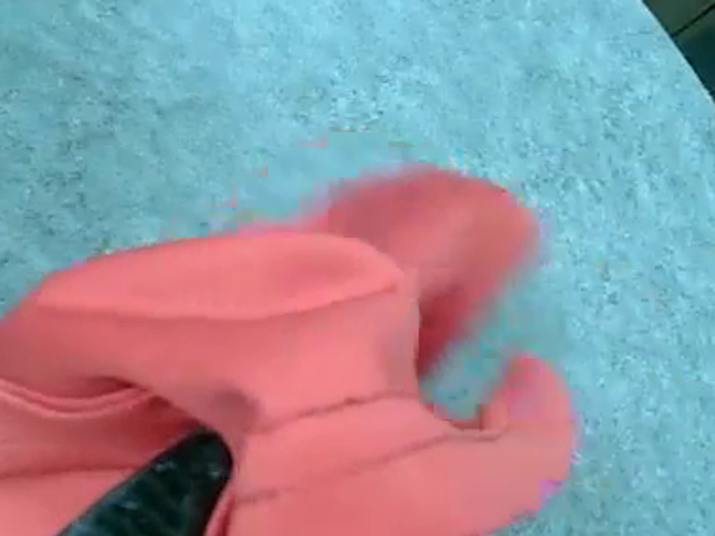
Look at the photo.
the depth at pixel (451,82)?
Depth: 37.1 cm.

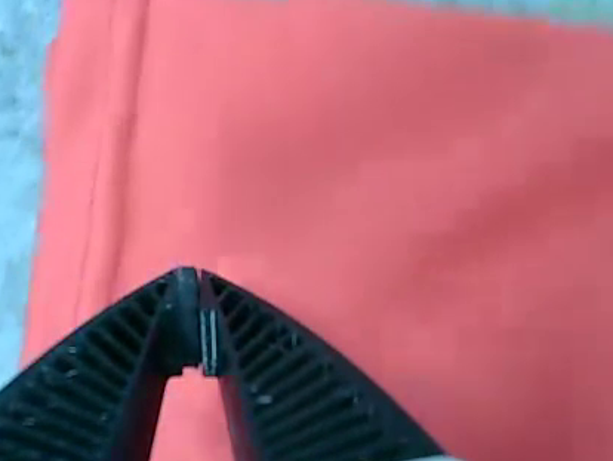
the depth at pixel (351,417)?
Depth: 9.1 cm.

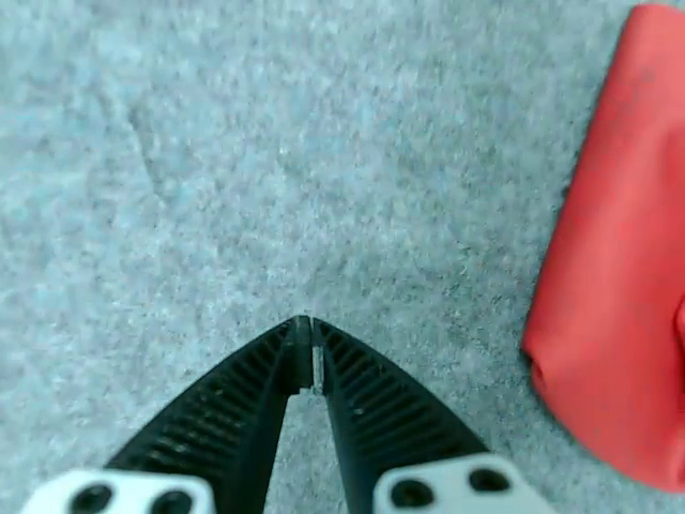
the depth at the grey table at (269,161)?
Depth: 14.6 cm.

